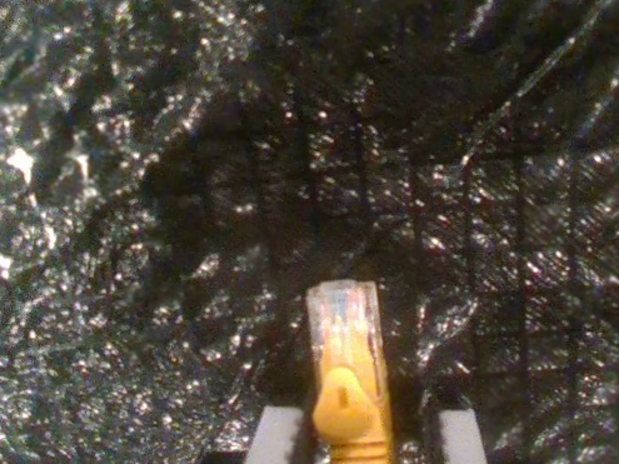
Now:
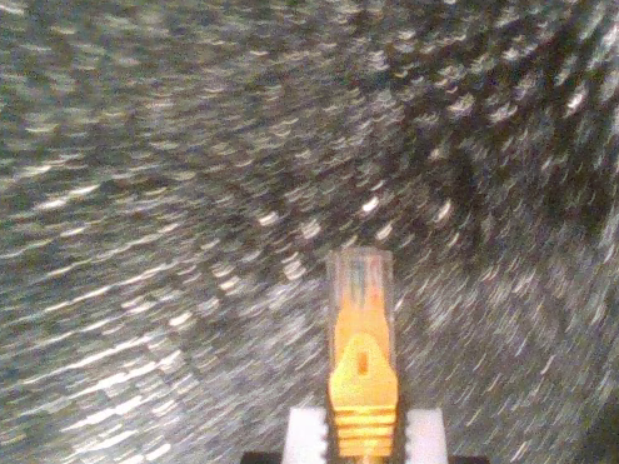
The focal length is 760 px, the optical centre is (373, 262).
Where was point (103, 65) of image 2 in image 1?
out of view
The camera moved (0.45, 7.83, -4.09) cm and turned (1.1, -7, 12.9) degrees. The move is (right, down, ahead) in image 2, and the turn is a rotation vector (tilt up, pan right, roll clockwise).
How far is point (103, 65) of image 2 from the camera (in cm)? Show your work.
Same point in image 1: out of view, so can't triangulate
Depth by eye ≈ 18.2 cm
